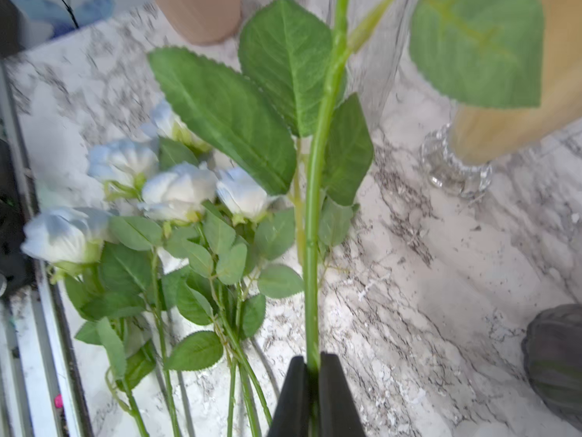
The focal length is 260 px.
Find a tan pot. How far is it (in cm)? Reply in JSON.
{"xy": [202, 15], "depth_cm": 33.0}
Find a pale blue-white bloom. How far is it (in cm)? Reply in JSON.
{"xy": [177, 192], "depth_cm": 25.2}
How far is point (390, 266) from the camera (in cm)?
29.6
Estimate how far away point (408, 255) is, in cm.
29.9
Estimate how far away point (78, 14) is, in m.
0.449
